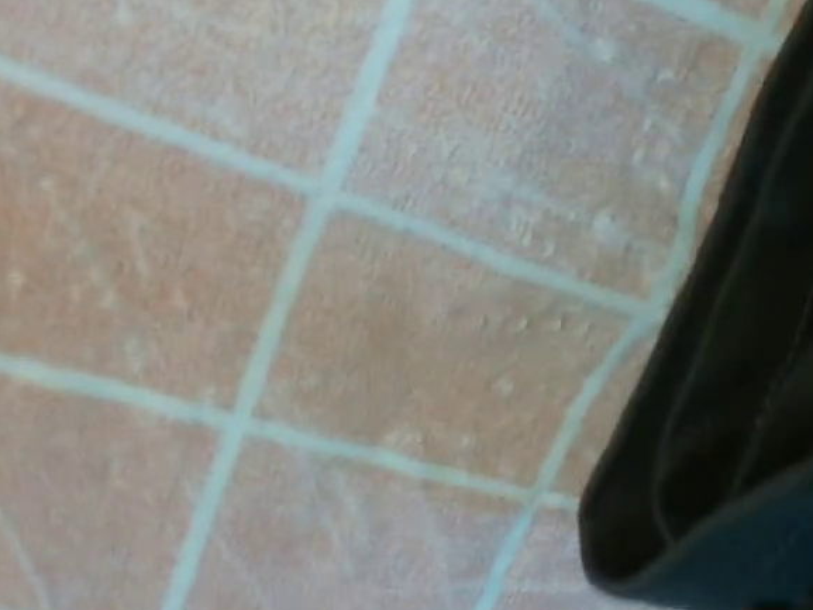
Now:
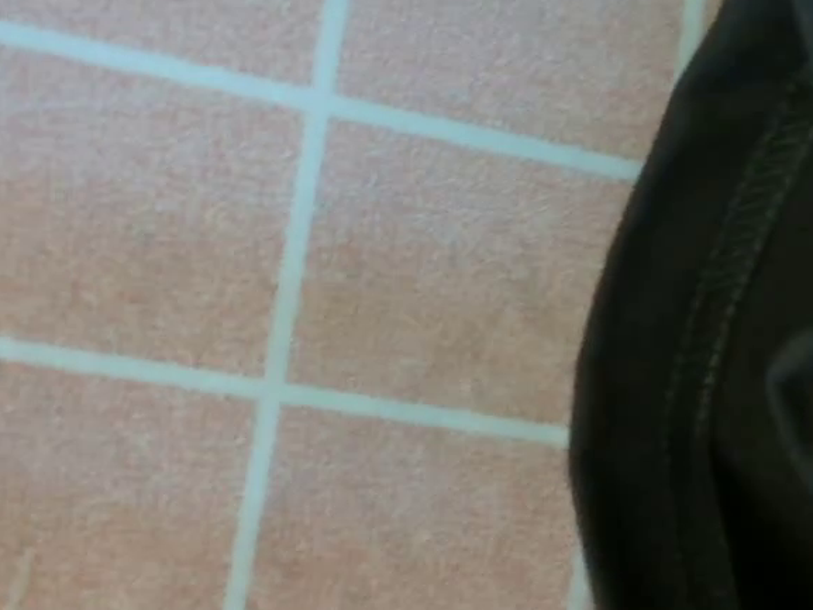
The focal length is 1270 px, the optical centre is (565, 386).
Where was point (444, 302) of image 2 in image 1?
out of view
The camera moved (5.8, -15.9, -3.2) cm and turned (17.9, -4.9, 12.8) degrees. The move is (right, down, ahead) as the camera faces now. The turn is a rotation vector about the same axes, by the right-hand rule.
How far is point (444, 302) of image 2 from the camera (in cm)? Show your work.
Same point in image 1: out of view, so can't triangulate
Depth by eye ≈ 17.9 cm
